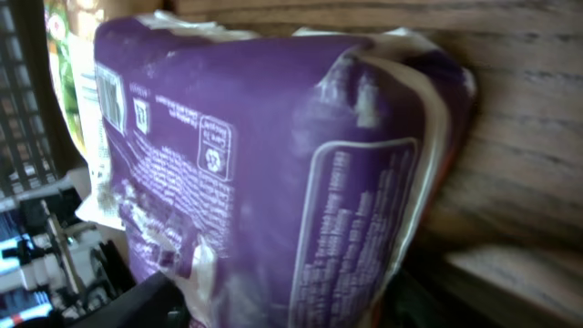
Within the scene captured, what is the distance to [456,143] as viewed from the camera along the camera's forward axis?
71mm

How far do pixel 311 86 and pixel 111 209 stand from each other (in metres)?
0.224

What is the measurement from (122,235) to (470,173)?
1.567ft

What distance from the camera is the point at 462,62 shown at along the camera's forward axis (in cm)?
7.0

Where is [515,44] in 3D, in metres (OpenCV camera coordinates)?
(0.048, -0.025, 0.062)

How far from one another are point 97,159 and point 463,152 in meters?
0.205

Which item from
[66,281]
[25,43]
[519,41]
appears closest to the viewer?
[519,41]

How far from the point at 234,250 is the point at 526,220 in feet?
0.225

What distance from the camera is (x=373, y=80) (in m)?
0.051

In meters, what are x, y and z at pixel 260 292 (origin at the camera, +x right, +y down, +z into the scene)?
(-0.007, 0.030, 0.069)

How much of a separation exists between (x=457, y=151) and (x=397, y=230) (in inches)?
1.07

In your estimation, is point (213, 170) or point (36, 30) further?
point (36, 30)

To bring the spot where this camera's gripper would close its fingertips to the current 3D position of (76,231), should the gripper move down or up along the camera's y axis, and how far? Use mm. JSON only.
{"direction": "down", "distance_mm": 485}

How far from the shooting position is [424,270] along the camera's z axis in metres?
0.091

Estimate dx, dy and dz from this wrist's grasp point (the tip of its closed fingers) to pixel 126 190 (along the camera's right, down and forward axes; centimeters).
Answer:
(-5.2, -2.6, 0.0)

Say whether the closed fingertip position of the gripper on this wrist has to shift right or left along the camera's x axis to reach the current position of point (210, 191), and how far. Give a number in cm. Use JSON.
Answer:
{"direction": "left", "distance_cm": 1.8}

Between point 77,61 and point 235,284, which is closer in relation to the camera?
point 235,284

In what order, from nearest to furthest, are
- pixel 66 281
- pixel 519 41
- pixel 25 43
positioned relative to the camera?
pixel 519 41 < pixel 25 43 < pixel 66 281

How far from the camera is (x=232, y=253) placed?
69 mm

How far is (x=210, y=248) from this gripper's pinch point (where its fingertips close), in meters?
0.033

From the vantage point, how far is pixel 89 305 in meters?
0.424

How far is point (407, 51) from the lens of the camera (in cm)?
6.8

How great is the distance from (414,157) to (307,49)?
30 mm

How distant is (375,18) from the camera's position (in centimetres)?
8.3

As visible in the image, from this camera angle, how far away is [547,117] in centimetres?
6.1

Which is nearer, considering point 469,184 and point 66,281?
point 469,184

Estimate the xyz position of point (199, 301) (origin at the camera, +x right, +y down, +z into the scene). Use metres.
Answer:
(-0.024, 0.036, 0.077)
